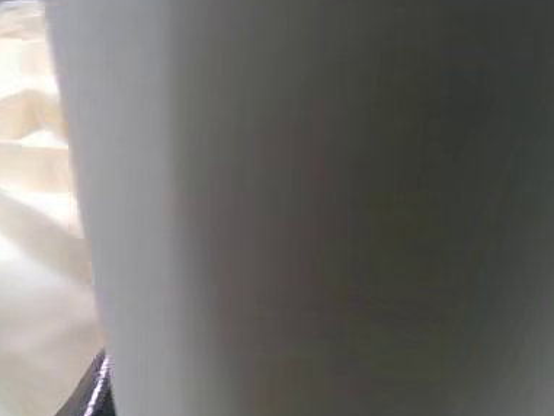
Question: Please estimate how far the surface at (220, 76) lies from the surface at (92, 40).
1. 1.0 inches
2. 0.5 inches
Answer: 2. 0.5 inches

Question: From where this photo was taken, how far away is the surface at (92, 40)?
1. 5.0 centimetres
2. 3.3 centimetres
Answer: 1. 5.0 centimetres

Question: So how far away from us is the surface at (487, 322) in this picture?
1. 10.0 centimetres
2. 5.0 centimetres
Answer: 2. 5.0 centimetres

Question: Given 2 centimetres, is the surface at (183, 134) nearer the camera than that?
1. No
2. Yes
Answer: 1. No

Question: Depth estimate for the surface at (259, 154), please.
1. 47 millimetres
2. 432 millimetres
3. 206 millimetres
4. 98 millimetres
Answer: 1. 47 millimetres

